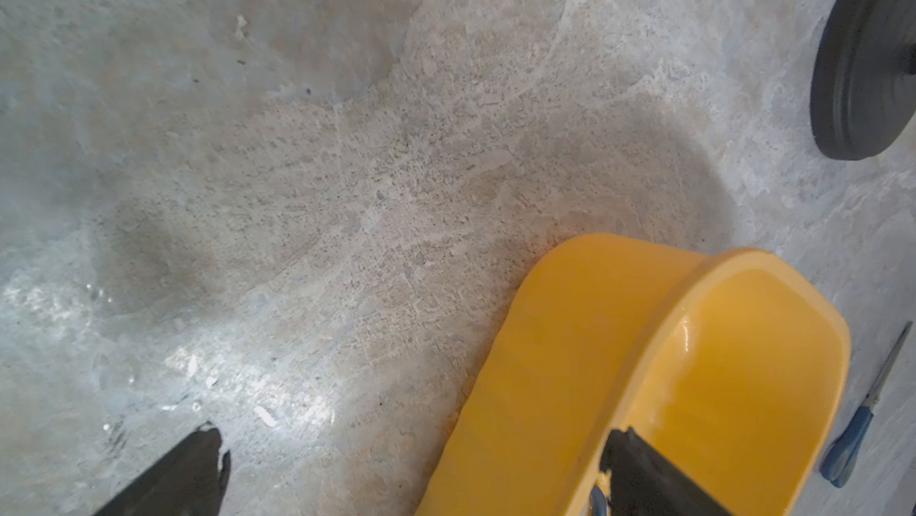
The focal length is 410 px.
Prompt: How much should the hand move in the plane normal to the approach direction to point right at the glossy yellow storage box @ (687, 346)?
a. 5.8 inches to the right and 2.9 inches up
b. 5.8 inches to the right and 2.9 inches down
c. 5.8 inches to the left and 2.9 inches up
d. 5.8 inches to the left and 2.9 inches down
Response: b

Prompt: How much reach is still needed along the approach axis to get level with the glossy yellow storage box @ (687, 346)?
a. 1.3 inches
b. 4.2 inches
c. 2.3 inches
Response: b

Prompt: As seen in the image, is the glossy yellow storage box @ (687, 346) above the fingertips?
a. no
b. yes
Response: b

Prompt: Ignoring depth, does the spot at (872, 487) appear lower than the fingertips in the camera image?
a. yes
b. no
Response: a

